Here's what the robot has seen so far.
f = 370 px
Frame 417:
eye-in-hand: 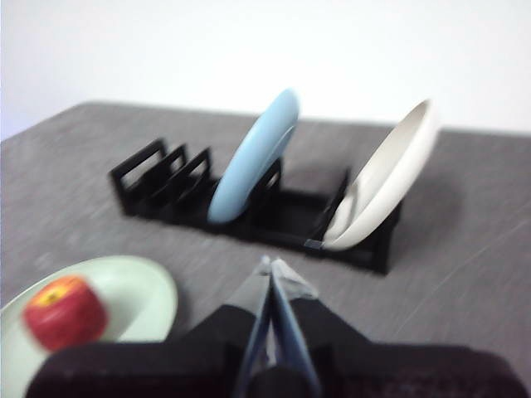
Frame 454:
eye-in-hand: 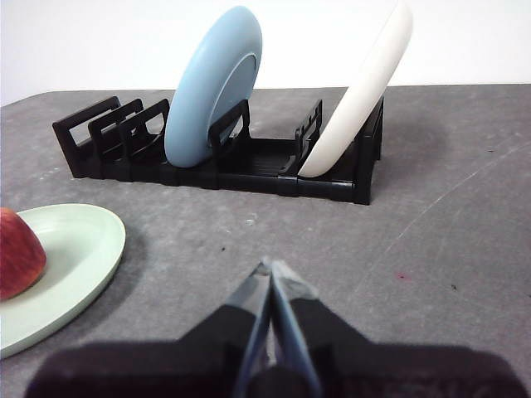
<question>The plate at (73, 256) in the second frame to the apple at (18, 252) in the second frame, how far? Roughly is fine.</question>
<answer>They're about 0.07 m apart.</answer>
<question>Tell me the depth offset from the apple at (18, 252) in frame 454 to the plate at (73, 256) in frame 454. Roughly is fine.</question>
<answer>Looks like 0.06 m.</answer>
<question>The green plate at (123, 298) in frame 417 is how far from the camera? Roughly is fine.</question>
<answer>Roughly 0.45 m from the viewpoint.</answer>
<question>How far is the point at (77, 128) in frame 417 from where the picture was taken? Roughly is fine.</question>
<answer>0.91 m or so.</answer>
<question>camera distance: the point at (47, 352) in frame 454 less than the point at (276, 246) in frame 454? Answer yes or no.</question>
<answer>yes</answer>
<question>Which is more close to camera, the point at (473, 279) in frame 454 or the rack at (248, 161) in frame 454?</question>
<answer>The point at (473, 279) in frame 454 is closer to the camera.</answer>
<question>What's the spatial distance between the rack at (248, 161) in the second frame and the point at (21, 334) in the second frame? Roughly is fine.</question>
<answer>Looks like 0.31 m.</answer>
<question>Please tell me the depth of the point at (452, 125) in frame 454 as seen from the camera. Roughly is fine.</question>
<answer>0.54 m from the camera.</answer>
